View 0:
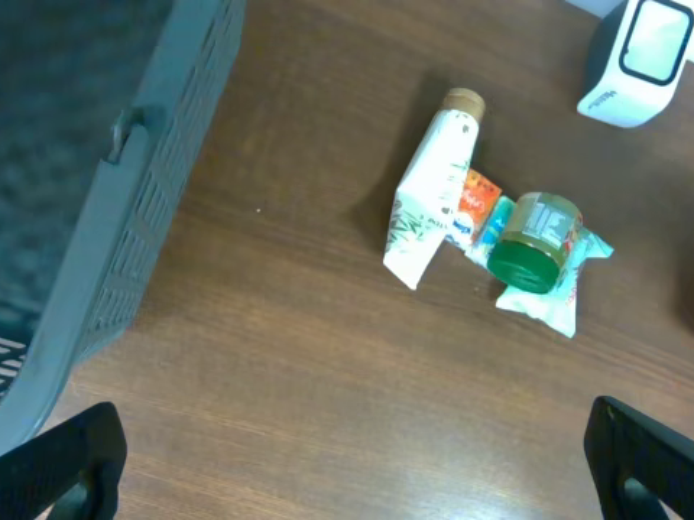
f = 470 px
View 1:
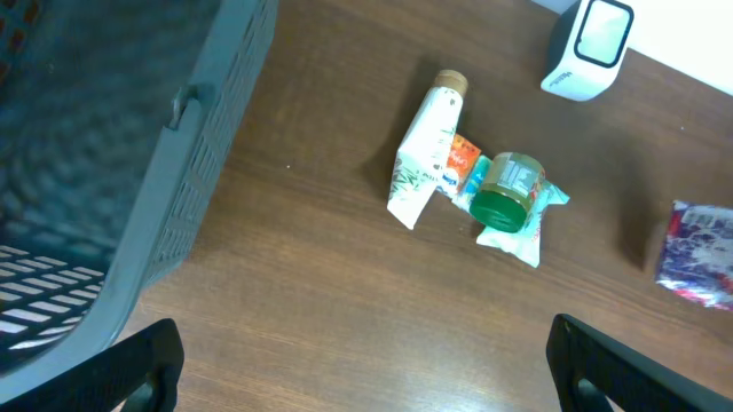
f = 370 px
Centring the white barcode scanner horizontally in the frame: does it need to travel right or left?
left
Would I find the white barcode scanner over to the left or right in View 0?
right
